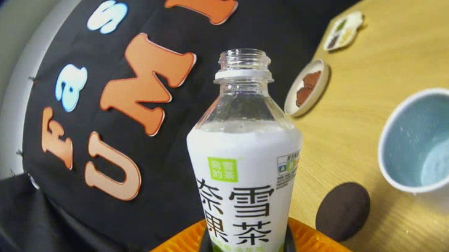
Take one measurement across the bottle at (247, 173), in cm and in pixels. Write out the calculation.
Real size ≈ 4.8 cm
Edges: (196, 184), (298, 163)
Apparent size = √((298 − 196)² + (184 − 163)²) = 104 px
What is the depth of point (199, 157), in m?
0.084
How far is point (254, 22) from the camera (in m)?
0.631
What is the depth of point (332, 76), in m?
0.434
